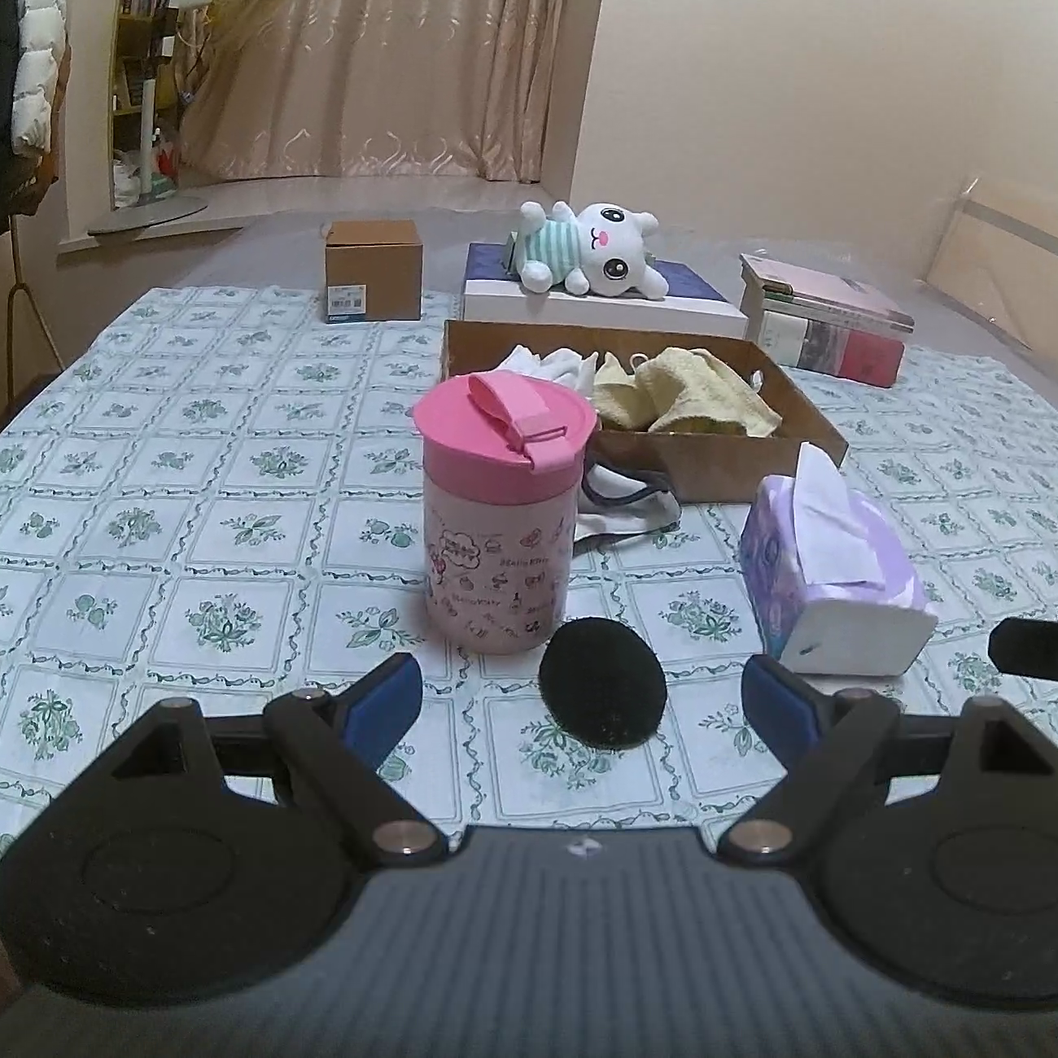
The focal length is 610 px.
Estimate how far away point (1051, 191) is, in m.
1.174
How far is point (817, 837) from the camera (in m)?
0.060
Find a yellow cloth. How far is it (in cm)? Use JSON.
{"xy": [688, 400], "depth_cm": 47.8}
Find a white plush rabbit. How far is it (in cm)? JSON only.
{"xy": [592, 253], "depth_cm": 67.8}
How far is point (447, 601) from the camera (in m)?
0.333
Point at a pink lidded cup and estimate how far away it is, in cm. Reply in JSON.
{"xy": [502, 513], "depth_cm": 29.1}
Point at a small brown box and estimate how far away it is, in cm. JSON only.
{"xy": [374, 269], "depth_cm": 67.5}
